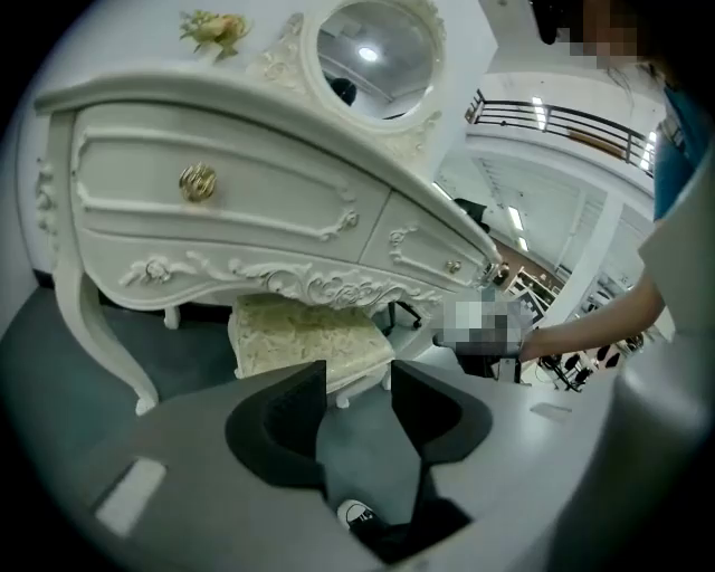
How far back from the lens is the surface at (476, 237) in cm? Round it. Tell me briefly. It's 29 cm away.
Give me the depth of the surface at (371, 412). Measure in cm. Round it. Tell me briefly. That's 62 cm.
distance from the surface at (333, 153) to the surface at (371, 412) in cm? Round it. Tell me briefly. It comes to 84 cm.
